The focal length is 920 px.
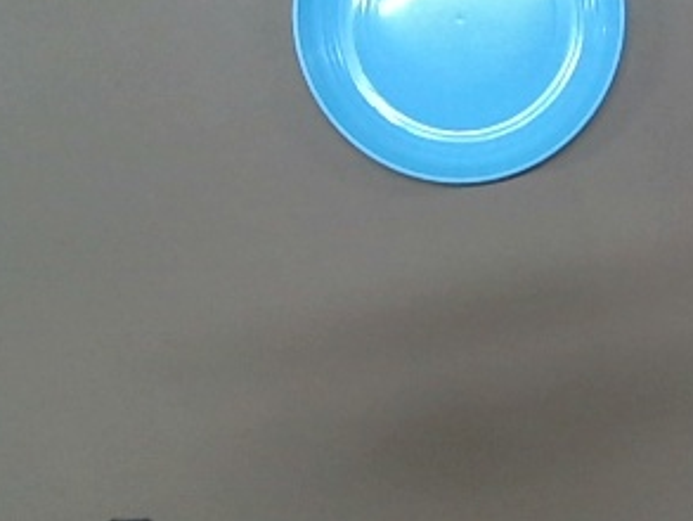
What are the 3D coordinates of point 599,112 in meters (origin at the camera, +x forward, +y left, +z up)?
(0.548, -0.156, 0.091)

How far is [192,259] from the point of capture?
607 mm

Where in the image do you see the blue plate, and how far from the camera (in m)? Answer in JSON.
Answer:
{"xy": [460, 17], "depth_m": 0.547}

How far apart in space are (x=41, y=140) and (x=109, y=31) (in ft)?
0.270

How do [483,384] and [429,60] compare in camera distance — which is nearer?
[429,60]

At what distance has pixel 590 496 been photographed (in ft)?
1.944

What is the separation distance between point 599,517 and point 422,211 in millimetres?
231

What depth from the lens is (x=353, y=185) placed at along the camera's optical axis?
58.2cm

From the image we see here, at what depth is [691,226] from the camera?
552 millimetres

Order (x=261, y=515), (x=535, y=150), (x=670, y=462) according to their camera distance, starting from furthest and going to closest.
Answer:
1. (x=261, y=515)
2. (x=670, y=462)
3. (x=535, y=150)

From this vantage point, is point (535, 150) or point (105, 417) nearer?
point (535, 150)

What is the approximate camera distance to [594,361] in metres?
0.577

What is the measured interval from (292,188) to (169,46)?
116 millimetres

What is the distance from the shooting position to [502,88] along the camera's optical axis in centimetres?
55.0

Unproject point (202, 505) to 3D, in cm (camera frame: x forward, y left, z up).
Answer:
(63.7, 9.2, -16.0)

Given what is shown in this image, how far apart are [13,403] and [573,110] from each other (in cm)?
41.0

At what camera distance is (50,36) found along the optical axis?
59.5cm

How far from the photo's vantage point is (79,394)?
63.6 centimetres
